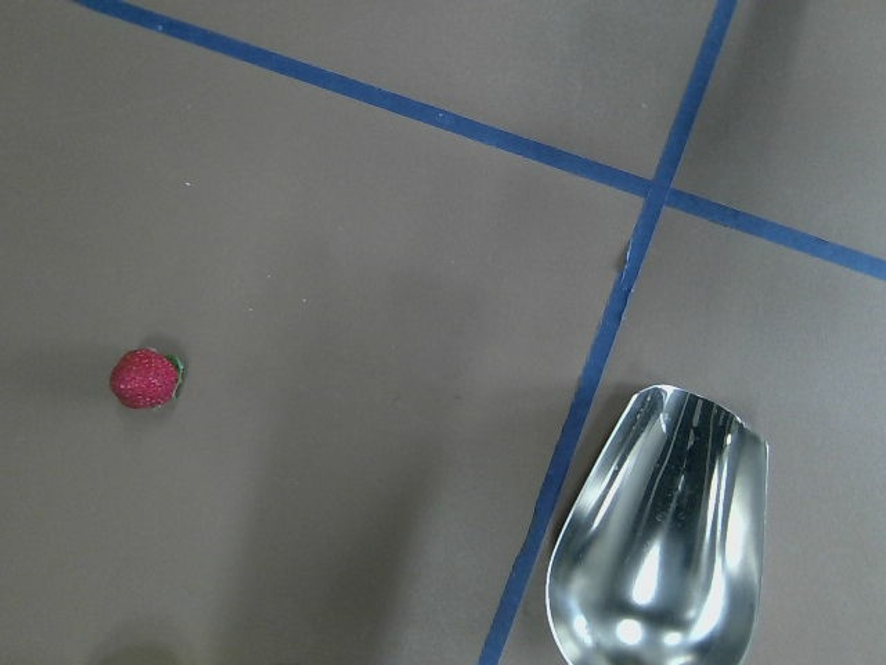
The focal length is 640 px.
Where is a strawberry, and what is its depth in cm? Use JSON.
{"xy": [144, 378], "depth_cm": 32.5}
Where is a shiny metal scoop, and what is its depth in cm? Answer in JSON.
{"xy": [663, 554], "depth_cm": 31.4}
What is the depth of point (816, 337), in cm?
33.5
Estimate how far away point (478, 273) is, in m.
0.34
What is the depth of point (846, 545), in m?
0.33
